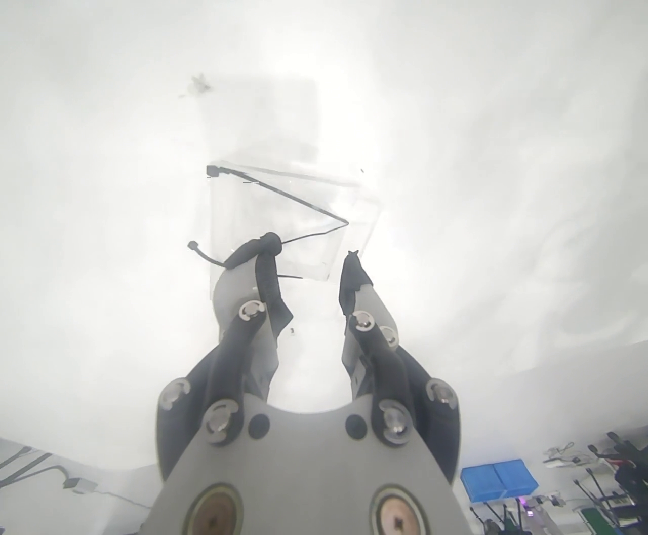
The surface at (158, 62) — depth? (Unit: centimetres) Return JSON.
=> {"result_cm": 12.1}
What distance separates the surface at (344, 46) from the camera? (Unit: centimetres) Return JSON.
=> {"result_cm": 12.2}
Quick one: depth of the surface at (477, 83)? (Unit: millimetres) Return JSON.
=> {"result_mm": 133}
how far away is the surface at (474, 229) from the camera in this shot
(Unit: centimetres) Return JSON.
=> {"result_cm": 18.5}
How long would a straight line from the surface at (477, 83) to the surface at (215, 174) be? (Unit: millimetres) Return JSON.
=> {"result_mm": 170}
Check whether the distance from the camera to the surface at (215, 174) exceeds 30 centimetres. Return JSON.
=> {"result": false}
